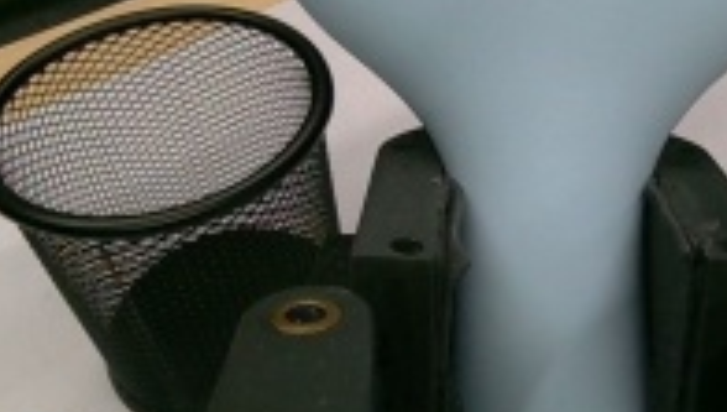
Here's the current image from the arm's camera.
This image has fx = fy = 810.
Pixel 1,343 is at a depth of 0.295 metres.
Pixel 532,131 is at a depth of 0.088 metres.
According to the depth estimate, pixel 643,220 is 0.091 metres from the camera.
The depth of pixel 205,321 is 0.219 metres.
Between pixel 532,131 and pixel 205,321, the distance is 0.148 metres.
